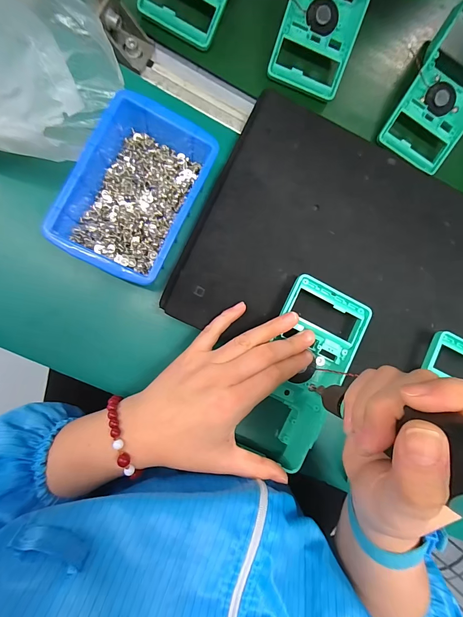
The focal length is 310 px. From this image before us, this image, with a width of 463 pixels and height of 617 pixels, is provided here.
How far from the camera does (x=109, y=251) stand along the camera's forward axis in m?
0.283

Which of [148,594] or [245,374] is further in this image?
[245,374]

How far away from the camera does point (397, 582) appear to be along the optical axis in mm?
239

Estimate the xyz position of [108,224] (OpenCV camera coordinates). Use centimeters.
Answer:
(-11.6, -7.9, 29.0)

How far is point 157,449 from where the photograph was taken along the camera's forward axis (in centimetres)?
24.4

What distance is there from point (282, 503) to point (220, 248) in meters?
0.226

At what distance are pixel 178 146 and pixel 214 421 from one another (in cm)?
25.7

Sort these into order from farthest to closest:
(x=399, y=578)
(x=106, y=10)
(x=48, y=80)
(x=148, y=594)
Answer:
(x=106, y=10) → (x=399, y=578) → (x=48, y=80) → (x=148, y=594)

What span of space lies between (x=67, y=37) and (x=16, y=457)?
1.059ft

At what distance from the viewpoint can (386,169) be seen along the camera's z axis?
32.3cm

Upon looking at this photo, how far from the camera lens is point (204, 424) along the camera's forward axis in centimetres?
24.7

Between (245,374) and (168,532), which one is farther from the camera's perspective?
(245,374)

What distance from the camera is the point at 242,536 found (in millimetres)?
217

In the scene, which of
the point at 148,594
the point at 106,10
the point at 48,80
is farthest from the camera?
the point at 106,10

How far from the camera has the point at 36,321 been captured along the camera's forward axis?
0.301m

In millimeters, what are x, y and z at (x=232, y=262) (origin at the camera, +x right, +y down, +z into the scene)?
(1, -45, 302)

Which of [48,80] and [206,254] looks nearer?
[48,80]

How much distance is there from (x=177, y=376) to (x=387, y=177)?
0.295 meters

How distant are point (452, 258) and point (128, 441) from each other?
365 mm

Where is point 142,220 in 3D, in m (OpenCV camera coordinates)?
(-0.087, -0.086, 0.303)

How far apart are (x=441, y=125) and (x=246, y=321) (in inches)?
12.84

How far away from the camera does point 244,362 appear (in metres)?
0.257

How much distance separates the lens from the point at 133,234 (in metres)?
0.296
